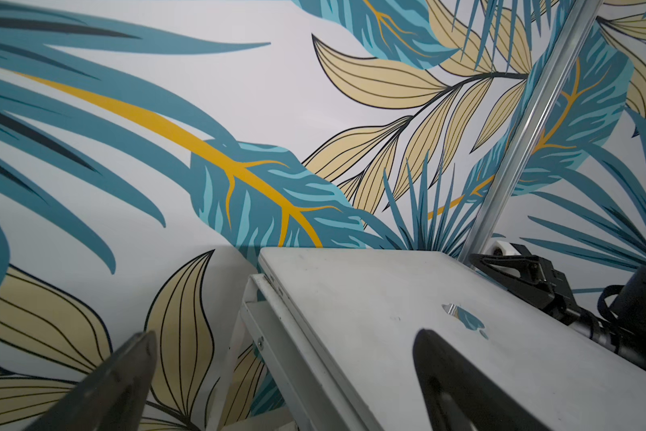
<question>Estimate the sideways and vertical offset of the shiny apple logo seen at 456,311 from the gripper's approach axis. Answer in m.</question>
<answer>Right: 0.16 metres / down: 0.11 metres</answer>
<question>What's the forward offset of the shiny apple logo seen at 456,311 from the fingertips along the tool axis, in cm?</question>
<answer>11 centimetres</answer>
